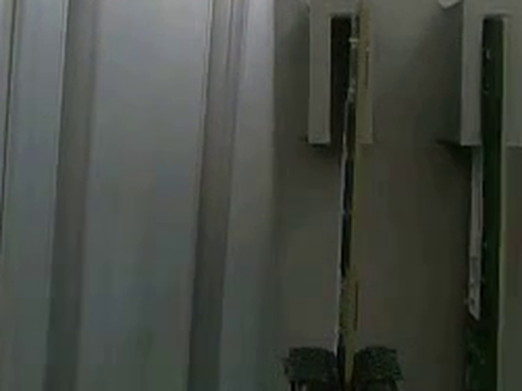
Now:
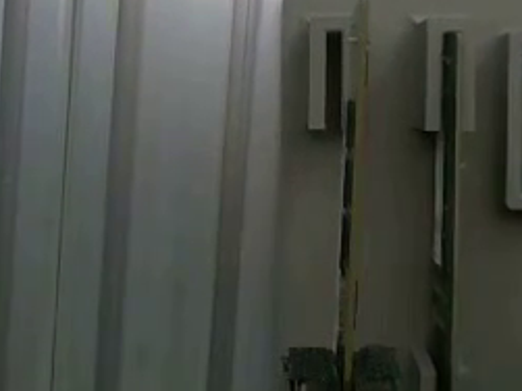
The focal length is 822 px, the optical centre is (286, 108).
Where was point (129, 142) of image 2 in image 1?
[84, 158]
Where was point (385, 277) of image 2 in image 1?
[407, 330]
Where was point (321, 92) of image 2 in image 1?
[325, 96]
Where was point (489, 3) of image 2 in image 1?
out of view
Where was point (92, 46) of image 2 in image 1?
[37, 38]
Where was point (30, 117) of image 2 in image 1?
out of view
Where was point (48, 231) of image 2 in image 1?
out of view
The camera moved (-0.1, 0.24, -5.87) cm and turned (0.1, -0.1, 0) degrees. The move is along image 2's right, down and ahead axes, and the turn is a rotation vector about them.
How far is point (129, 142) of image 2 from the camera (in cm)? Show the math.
In image 1: (84, 158)
Lens distortion: small
Without the rotation = (84, 158) rotated by (-0.1, 0.1, 0) degrees = (85, 159)
Shift in x = 85 − 129 = -44 px
Pixels from centre = 85 − 286 = -201 px
Depth = (focal length × move right − pixels from centre × move ahead) ÷ shift = (822 × (-0.1) − (-201) × (-5.87)) ÷ (-44) = (-82.2 − 1179.87) ÷ (-44) = -1262.07 ÷ (-44) = 28.7 cm
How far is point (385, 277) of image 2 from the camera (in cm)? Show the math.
In image 1: (407, 330)
Lens distortion: small
Without the rotation = (407, 330) rotated by (-0.1, 0.1, 0) degrees = (409, 332)
Shift in y = 332 − 277 = 55 px
Pixels from centre = 332 − 108 = 224 px
Depth = (focal length × move down − pixels from centre × move ahead) ÷ shift = (822 × 0.24 − 224 × (-5.87)) ÷ 55 = (197.28 − (-1314.88)) ÷ 55 = 1512.16 ÷ 55 = 27.5 cm
